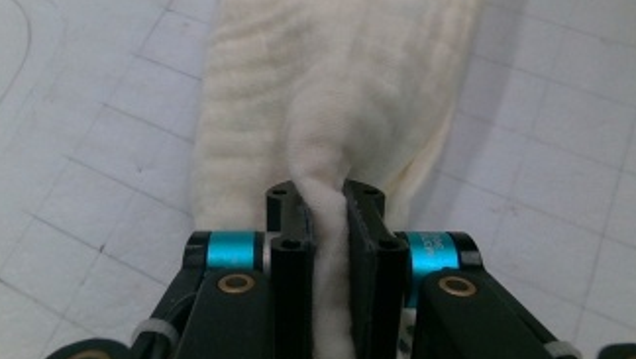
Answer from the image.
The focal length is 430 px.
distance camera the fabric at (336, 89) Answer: 10.2 cm
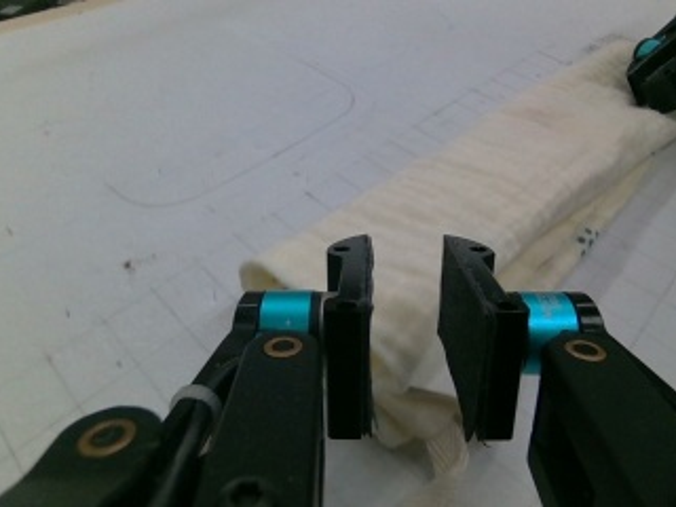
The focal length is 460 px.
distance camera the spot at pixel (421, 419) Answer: 12.7 cm
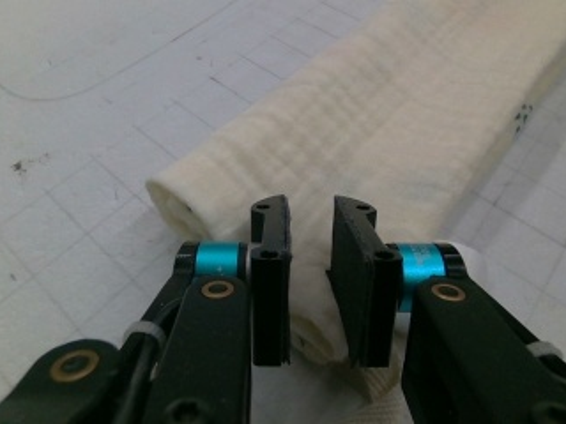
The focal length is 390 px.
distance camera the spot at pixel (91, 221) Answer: 12.3 cm
